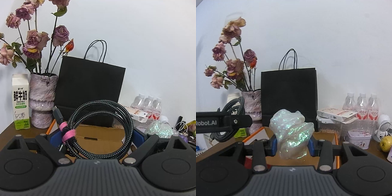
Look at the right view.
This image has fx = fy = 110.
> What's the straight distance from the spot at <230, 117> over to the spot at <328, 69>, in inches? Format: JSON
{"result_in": 19.3}
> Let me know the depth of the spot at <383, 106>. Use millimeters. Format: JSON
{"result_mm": 442}
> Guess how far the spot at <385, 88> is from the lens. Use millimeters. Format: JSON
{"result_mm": 430}
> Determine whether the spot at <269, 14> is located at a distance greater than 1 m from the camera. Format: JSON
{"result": false}
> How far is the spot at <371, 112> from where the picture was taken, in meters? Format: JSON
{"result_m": 0.428}
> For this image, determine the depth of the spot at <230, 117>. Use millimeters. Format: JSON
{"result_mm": 107}
